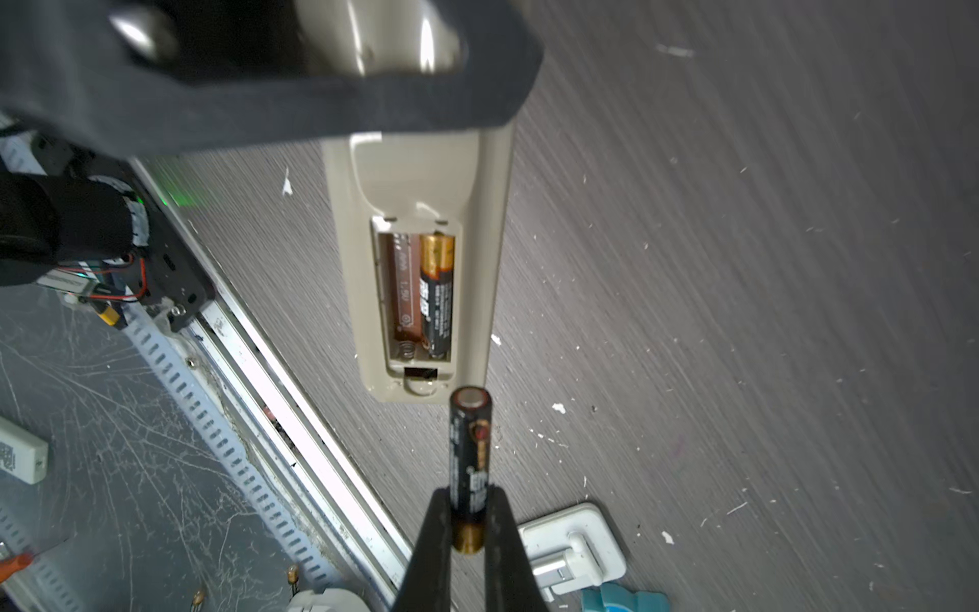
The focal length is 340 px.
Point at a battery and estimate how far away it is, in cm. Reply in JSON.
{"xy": [470, 402], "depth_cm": 7.9}
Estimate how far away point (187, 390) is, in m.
0.341
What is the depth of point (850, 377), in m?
0.234
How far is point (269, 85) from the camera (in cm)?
6.1
